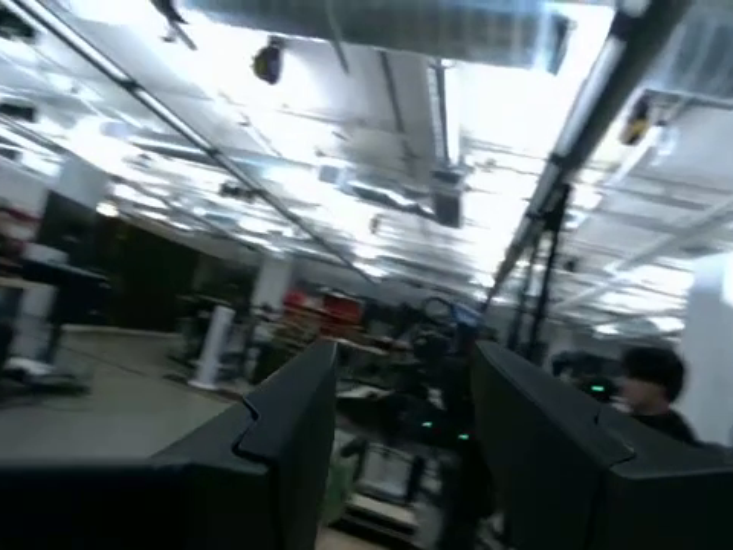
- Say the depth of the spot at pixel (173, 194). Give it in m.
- 4.77 m
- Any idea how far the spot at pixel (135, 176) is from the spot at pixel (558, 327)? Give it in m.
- 4.22 m
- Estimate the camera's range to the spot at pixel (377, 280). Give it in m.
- 4.96 m
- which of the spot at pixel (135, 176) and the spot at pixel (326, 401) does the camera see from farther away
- the spot at pixel (135, 176)
